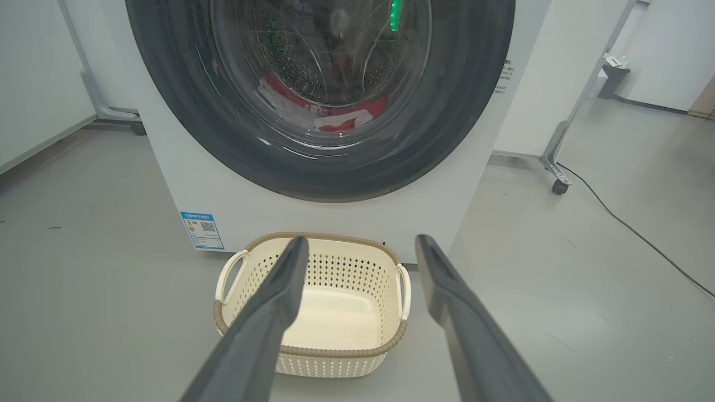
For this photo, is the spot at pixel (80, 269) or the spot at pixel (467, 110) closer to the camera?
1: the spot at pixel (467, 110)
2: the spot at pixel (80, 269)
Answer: 1: the spot at pixel (467, 110)
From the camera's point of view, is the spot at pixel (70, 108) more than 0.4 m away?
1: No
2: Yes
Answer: 2: Yes
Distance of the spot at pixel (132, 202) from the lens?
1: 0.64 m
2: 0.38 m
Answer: 1: 0.64 m
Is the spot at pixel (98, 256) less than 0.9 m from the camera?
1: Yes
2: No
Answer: 1: Yes
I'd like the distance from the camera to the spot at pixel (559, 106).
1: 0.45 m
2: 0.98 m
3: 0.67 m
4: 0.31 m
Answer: 2: 0.98 m
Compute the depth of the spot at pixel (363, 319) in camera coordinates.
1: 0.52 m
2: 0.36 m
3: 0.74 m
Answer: 1: 0.52 m
